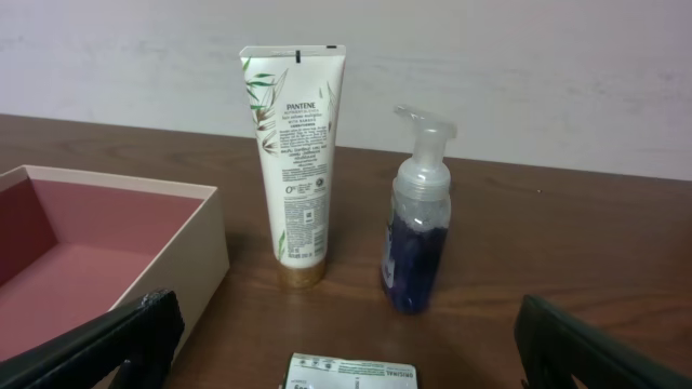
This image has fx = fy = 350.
Which side of the image would the tube move toward on its way to the box seen at x=111, y=237, the left or the right? Answer: left
do the fingertips overshoot the box seen at x=111, y=237 when the gripper goes 0.4 m forward? Return a boolean. Answer: True
Seen from the camera, does the tube have to move closer or farther to get over to the box seen at x=111, y=237? Answer: farther
Which way, up or down in the image, would the tube have to slide to end up at the box seen at x=111, y=237? Answer: down
